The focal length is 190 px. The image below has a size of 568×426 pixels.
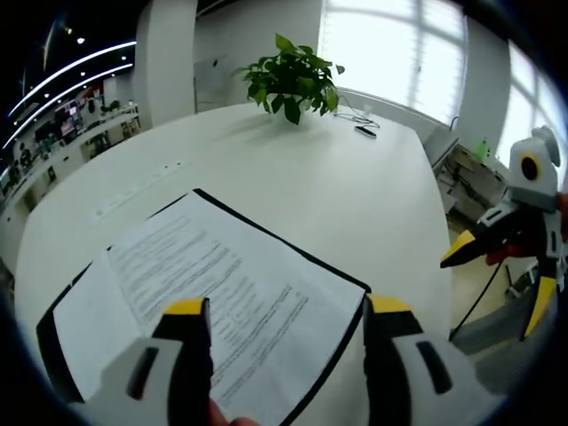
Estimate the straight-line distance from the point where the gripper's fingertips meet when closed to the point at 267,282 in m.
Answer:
0.073

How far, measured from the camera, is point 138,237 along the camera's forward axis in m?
0.205

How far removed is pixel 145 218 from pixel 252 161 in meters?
0.257

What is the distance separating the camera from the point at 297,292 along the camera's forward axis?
0.581ft

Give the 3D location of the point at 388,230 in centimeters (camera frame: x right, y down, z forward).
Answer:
(16.4, 2.8, 27.0)

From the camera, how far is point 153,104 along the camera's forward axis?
1.676 m

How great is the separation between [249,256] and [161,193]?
9.19 inches

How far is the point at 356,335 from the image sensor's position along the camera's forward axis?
15.0 centimetres

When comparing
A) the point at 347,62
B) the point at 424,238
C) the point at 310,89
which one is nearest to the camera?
the point at 424,238

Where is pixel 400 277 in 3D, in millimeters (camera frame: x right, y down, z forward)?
(151, 85, 203)

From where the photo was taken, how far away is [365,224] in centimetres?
27.8

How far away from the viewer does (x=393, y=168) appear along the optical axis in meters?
0.467

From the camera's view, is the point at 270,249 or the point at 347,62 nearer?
the point at 270,249

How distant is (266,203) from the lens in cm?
29.7

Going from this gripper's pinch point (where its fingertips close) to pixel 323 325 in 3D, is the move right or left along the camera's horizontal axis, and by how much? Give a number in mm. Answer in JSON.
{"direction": "right", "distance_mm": 31}

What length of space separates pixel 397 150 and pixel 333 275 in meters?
0.652

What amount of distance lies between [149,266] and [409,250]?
1.183 feet

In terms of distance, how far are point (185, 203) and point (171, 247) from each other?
0.303 feet

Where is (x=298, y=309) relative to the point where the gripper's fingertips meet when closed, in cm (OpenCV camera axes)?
(0.8, 3.4, 4.7)

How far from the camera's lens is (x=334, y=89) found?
584mm

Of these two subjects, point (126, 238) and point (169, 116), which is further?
point (169, 116)

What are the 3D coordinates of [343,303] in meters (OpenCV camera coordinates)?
(0.059, 0.092, 0.169)

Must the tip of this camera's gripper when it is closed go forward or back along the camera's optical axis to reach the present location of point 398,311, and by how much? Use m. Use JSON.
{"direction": "back", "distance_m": 0.041}

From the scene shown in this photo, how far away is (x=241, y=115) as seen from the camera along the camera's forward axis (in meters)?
0.794

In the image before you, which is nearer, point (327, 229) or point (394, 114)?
point (327, 229)

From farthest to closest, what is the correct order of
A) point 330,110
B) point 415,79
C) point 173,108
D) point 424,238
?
point 173,108
point 415,79
point 330,110
point 424,238

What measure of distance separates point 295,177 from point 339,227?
0.146 meters
